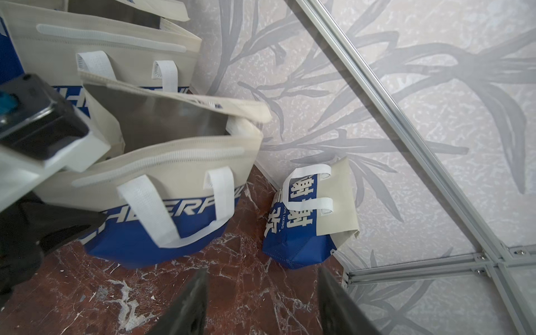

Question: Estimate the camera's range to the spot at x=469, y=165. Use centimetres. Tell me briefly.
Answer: About 41.6 cm from the camera.

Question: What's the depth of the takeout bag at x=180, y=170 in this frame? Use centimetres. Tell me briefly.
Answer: Roughly 17.4 cm from the viewpoint.

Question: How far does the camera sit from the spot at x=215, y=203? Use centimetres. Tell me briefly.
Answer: 20.5 cm.

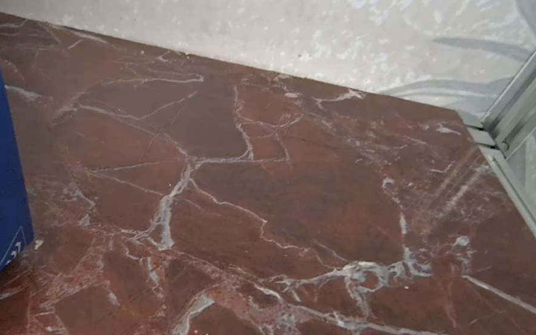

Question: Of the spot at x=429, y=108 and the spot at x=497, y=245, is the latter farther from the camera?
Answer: No

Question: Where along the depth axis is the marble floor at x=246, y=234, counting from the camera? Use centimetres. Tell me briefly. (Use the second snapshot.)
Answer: Close to 25.5 cm.

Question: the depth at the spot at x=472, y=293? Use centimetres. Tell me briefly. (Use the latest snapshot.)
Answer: It's roughly 28.2 cm from the lens.

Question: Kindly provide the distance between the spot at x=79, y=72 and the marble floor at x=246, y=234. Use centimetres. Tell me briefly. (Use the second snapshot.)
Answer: That's roughly 19.7 cm.

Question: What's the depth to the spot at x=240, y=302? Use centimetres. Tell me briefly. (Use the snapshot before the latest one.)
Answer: About 42.1 cm from the camera.

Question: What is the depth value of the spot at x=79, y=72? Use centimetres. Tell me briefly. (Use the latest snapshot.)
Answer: Maybe 32.6 cm.

